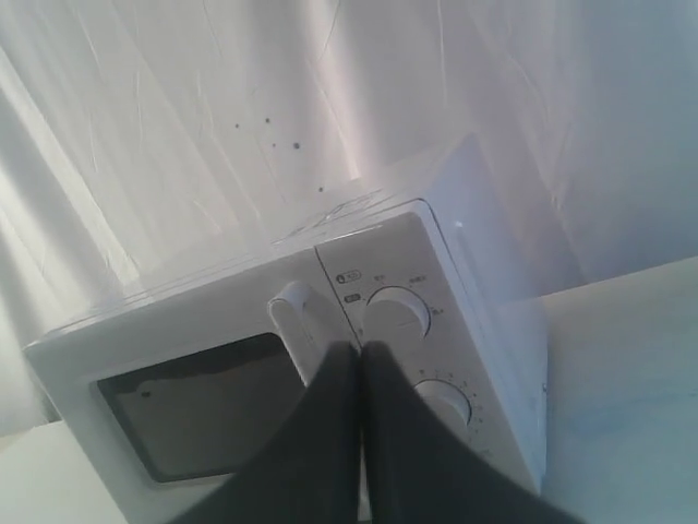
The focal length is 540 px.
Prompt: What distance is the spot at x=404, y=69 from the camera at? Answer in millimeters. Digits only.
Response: 751

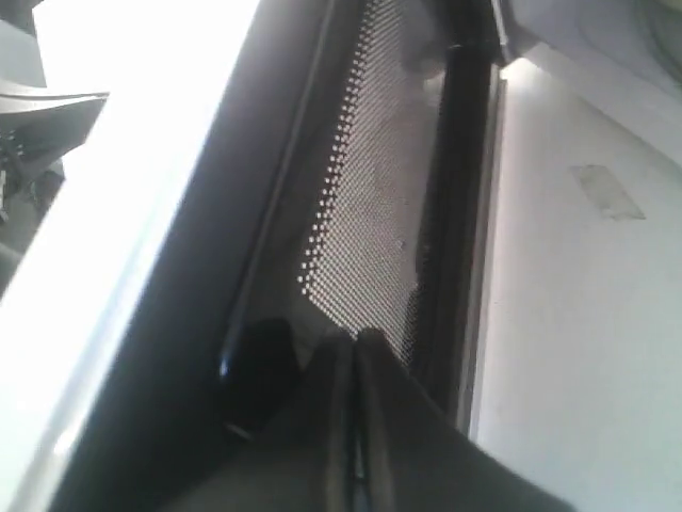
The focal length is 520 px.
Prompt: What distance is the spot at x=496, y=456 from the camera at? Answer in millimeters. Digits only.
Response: 300

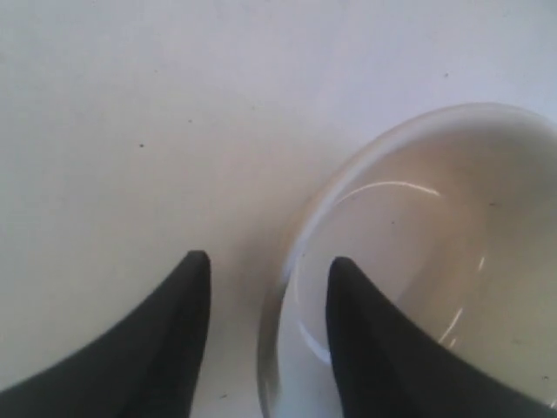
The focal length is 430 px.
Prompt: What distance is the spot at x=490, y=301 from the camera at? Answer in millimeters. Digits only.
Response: 180

